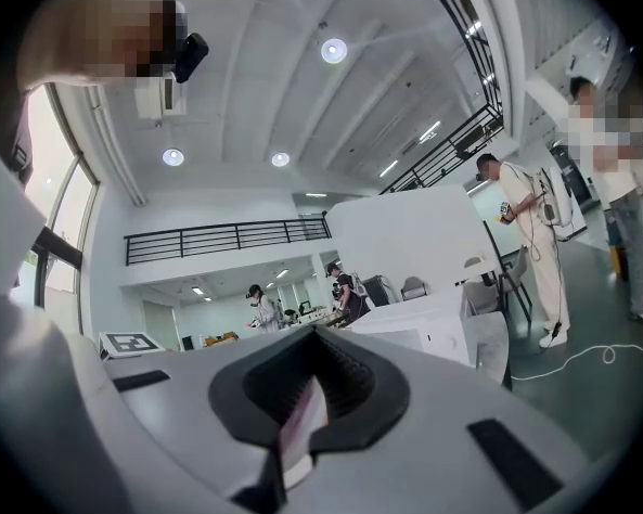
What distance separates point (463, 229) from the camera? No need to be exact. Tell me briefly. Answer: Looks like 8 ft.
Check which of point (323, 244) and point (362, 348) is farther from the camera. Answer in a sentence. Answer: Point (323, 244) is further.
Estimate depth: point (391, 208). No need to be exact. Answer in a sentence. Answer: I'd say 12 ft.
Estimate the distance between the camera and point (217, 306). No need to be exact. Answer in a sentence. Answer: I'd say 19 ft.
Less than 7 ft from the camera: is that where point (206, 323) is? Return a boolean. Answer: false
